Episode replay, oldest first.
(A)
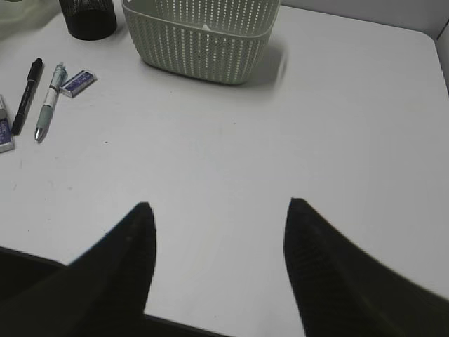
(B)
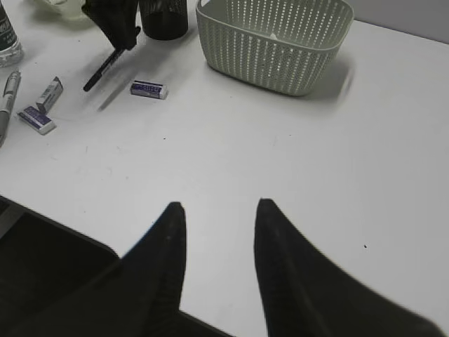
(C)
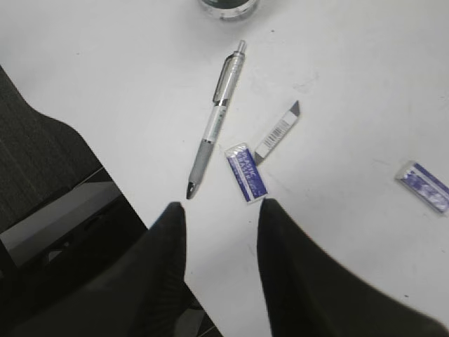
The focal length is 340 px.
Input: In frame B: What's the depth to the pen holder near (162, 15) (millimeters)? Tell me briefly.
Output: The pen holder near (162, 15) sits about 546 mm away.
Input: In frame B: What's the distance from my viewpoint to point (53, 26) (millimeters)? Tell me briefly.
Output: The depth is 577 mm.
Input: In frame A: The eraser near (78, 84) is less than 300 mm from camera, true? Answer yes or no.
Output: No.
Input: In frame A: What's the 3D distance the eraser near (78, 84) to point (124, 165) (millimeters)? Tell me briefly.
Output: That's roughly 150 mm.
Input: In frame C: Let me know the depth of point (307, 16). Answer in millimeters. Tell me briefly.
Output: I'd say 295 mm.
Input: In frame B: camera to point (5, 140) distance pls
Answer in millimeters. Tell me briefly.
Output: It's about 426 mm away.
